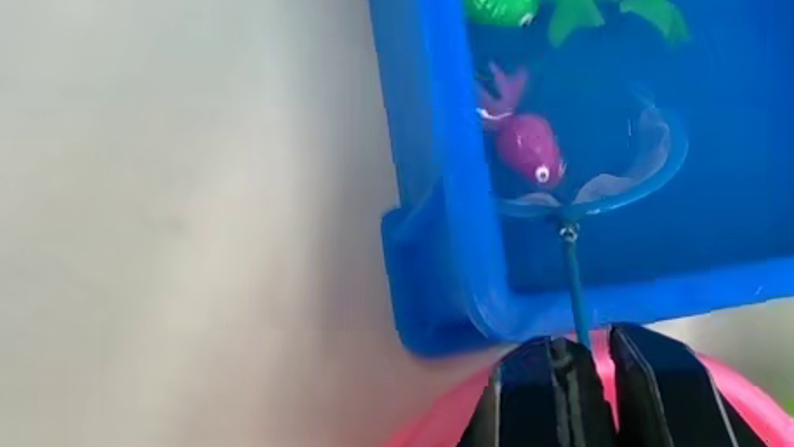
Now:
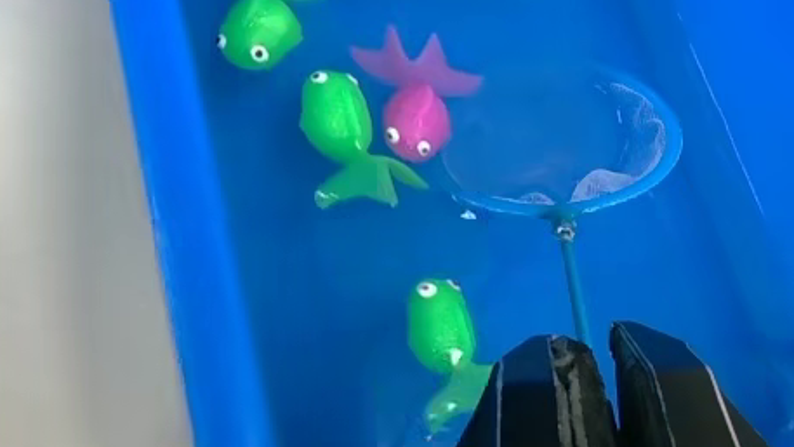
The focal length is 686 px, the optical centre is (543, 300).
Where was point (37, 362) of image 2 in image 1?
[253, 113]
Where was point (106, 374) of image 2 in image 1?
[303, 130]
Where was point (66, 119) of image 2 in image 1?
out of view
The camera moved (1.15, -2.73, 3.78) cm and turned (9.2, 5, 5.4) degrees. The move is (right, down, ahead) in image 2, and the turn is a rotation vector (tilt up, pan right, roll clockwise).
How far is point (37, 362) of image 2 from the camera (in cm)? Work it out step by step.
In image 1: (253, 113)
Lens distortion: too large to triangulate
Estimated depth: about 15.1 cm
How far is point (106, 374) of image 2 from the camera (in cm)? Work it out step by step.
In image 1: (303, 130)
Lens distortion: small
Corrected for the turn = (303, 130) rotated by (-9.2, -5, -5.4) degrees = (230, 266)
Shift in x = 230 - 106 = 124 px
Pixels from centre = 230 - 543 = -313 px
Depth = (focal length * move right - pixels from centre * move ahead) / shift = (686 * 1.15 - (-313) * 3.78) / 124 = (788.9 - (-1183.14)) / 124 = 1972.04 / 124 = 15.9 cm
